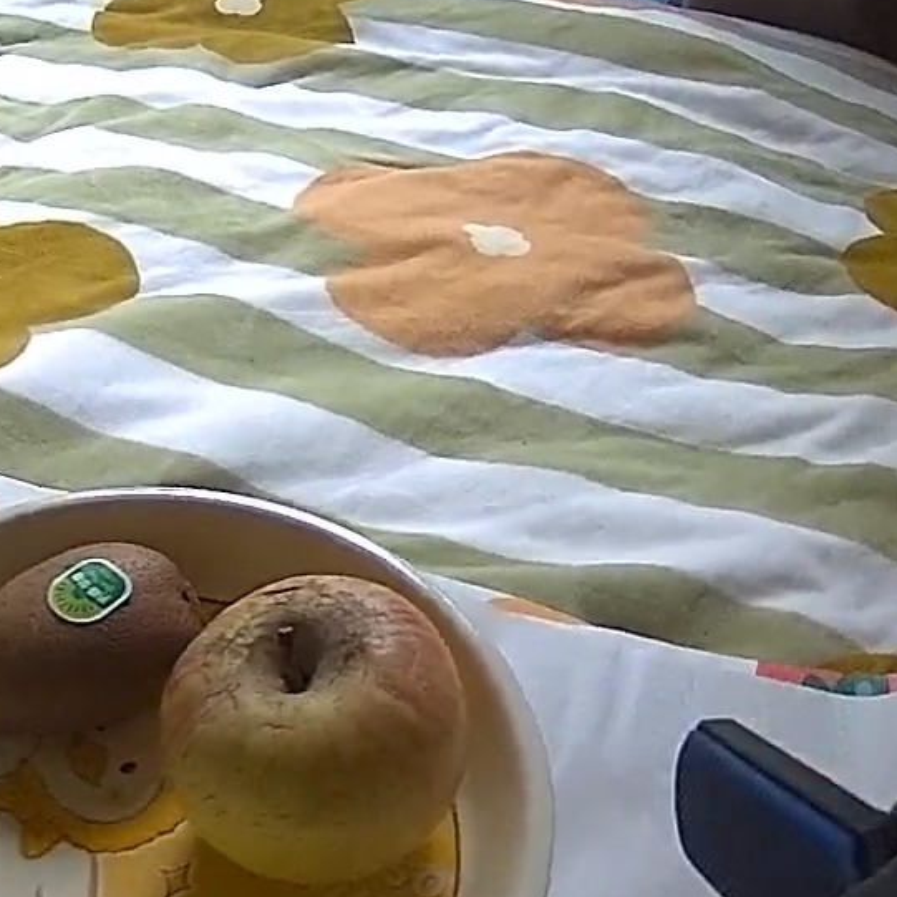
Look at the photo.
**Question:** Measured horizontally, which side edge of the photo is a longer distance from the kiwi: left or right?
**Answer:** Right.

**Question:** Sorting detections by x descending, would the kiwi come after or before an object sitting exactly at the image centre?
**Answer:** After.

